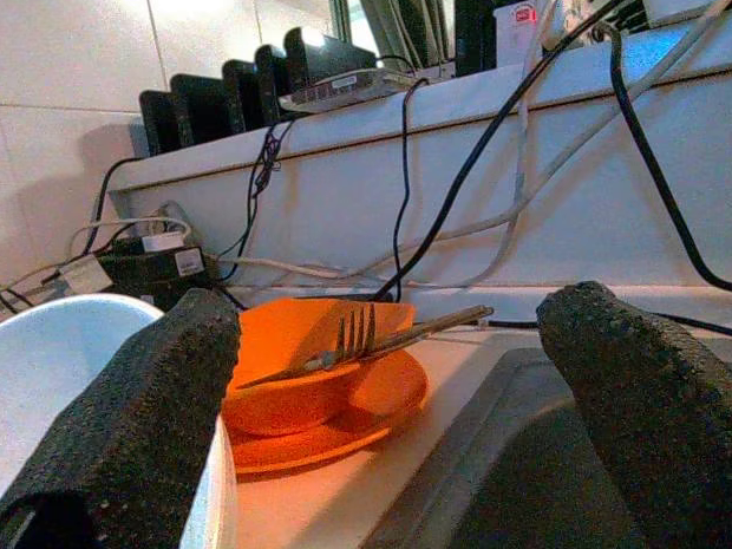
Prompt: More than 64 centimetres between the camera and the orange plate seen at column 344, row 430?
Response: No

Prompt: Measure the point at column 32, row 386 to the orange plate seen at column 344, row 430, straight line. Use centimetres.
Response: 18.1

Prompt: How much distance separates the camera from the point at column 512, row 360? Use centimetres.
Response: 37.4

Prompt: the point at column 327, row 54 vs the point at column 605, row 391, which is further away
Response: point at column 327, row 54

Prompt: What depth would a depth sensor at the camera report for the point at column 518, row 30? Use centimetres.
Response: 42.4

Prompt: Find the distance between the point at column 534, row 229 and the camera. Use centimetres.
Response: 41.4

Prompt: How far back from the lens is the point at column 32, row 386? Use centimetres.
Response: 17.4

